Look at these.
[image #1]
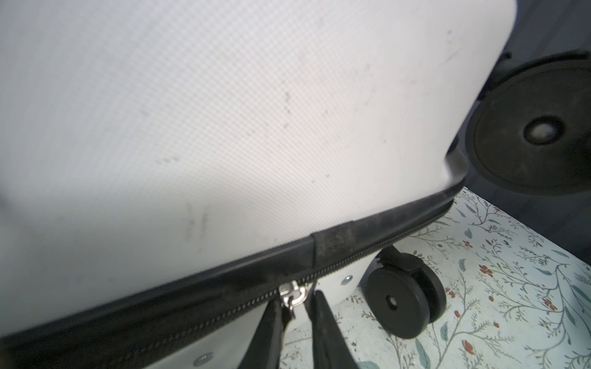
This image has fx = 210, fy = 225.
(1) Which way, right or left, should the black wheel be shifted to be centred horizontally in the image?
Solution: Left.
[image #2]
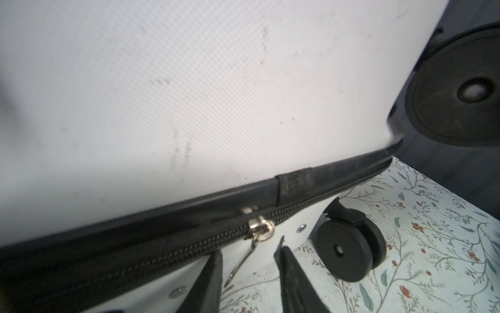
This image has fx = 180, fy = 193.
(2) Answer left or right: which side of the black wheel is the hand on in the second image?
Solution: Left.
